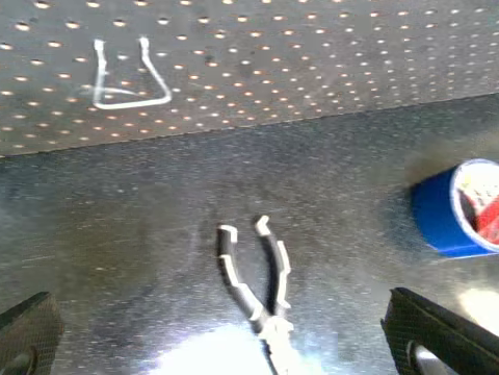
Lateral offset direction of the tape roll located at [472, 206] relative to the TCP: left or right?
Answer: Should be right.
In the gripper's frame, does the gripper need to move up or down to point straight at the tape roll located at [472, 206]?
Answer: The gripper should go down.
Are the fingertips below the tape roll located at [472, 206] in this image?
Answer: Yes.
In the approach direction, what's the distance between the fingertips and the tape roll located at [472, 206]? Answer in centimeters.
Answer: Estimated 25.1 cm.
